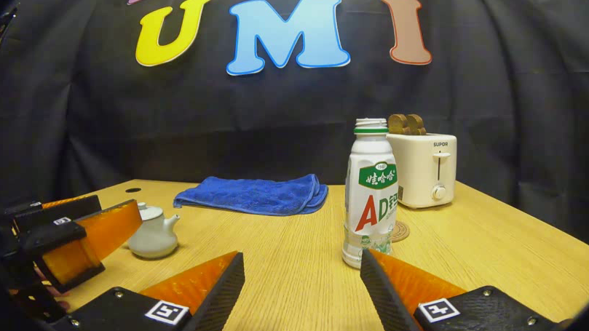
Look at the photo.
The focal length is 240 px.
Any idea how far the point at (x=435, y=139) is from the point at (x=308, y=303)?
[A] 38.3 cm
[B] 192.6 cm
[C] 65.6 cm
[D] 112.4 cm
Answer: [A]
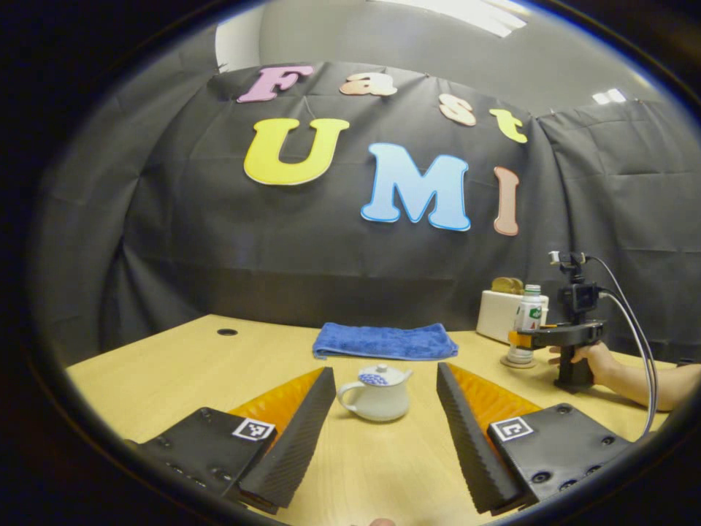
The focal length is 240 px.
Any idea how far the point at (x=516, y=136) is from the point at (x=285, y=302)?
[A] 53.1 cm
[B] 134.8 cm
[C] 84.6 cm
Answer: [B]
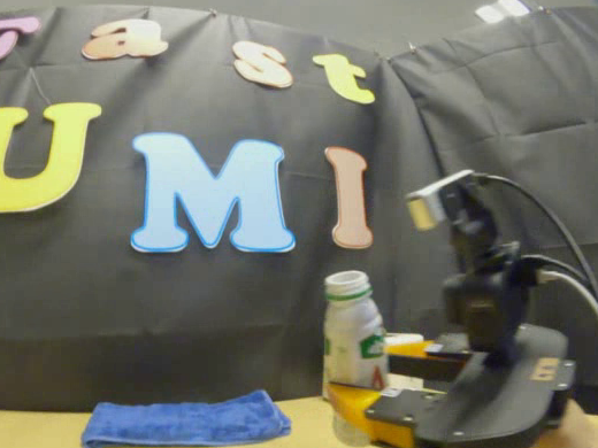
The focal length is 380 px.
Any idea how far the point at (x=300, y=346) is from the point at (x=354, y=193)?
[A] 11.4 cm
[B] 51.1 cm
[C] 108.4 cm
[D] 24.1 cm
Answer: [B]
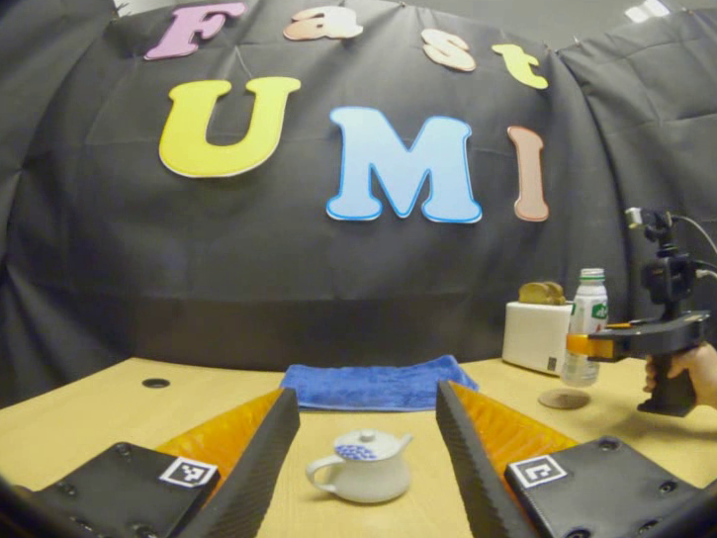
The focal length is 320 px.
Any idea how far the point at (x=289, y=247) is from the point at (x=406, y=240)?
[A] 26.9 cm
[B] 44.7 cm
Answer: [A]
